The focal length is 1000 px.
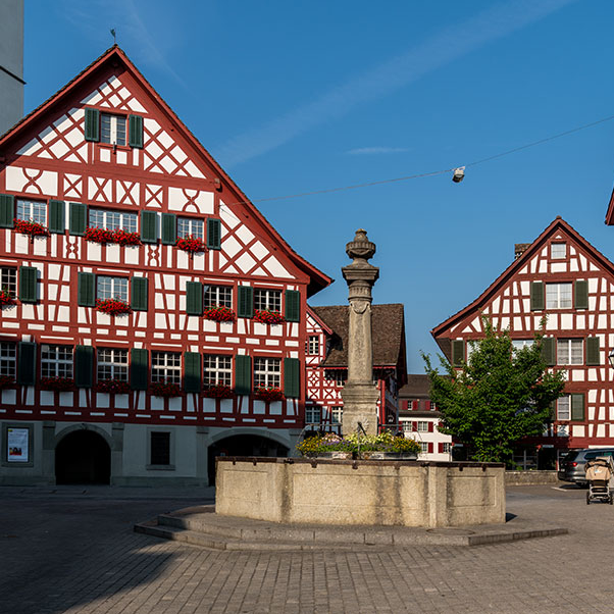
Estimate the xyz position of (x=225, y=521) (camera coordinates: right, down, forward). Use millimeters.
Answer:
(-1253, 3316, 15458)

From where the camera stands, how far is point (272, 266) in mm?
35574

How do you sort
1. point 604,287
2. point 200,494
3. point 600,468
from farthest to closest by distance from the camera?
point 604,287
point 200,494
point 600,468

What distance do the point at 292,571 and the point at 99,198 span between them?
2416cm

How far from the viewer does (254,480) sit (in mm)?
15901

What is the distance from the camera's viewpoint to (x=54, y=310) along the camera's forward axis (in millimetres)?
32471

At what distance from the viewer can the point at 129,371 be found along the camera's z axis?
109ft

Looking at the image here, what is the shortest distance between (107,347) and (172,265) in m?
3.61

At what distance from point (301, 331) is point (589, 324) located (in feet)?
53.1

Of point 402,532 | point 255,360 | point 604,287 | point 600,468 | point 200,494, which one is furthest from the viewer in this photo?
point 604,287

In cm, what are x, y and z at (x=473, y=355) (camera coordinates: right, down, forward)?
(677, 197, 4067)

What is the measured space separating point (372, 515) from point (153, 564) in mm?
4050

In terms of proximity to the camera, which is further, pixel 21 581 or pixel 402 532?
pixel 402 532

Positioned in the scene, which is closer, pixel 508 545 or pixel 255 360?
pixel 508 545

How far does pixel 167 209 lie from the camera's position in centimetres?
3434

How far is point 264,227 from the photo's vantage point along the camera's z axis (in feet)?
116

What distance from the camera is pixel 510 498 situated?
87.1 feet

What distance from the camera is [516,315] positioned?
46.3 metres

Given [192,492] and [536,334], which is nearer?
[192,492]

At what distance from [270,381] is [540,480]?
407 inches

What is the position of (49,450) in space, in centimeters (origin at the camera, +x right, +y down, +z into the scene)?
(-823, 458, 3192)

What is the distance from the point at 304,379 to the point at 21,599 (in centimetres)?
2634

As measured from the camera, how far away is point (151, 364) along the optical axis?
3360 cm
